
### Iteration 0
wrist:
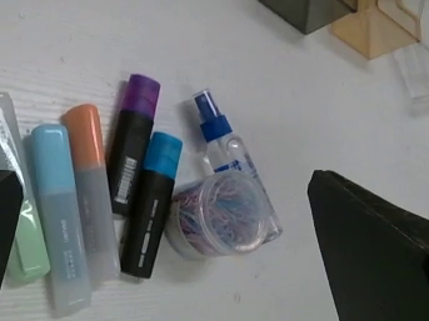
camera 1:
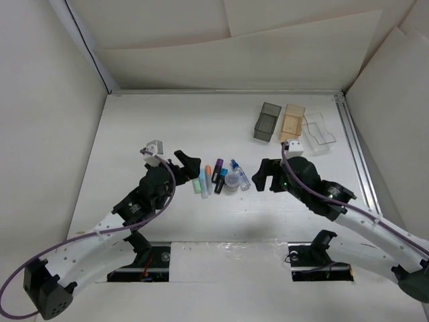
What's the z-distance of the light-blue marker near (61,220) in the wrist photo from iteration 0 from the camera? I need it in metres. 0.305 m.
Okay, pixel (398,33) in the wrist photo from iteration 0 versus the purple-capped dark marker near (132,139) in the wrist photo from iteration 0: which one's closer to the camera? The purple-capped dark marker near (132,139) in the wrist photo from iteration 0.

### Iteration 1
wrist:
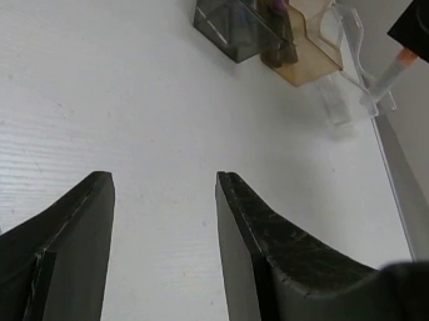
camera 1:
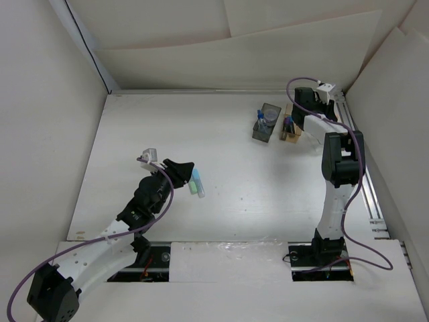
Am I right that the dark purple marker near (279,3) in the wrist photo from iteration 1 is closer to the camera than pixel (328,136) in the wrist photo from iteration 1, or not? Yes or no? Yes.
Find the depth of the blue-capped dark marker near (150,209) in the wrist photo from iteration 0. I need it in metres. 0.348 m.
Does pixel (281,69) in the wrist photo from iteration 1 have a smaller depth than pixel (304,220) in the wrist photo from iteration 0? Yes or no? No.
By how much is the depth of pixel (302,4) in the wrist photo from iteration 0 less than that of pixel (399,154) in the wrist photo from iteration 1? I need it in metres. 0.361 m.
